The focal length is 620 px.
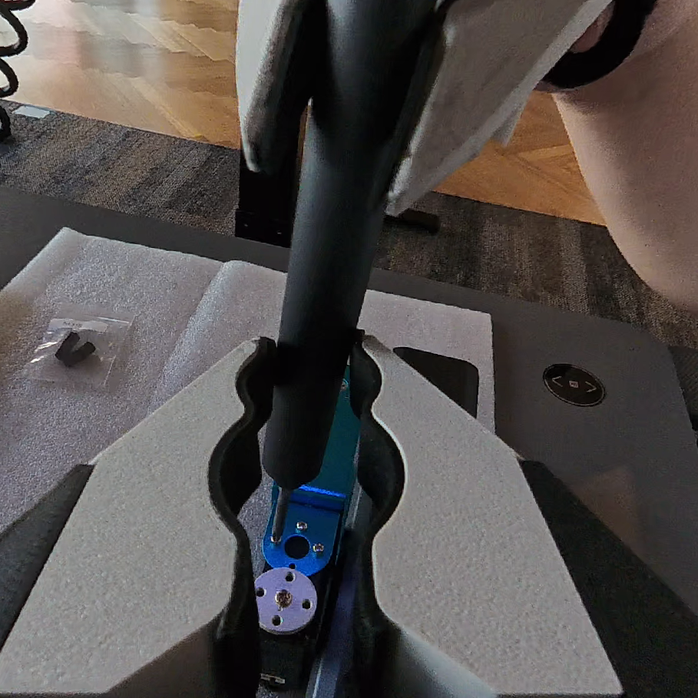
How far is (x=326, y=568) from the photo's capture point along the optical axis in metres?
0.193

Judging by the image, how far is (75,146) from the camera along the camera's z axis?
204.4cm

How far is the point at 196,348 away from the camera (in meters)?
0.331

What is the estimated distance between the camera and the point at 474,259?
185.6 cm

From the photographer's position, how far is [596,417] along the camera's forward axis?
340 millimetres

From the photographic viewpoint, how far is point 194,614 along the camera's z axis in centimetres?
6.9
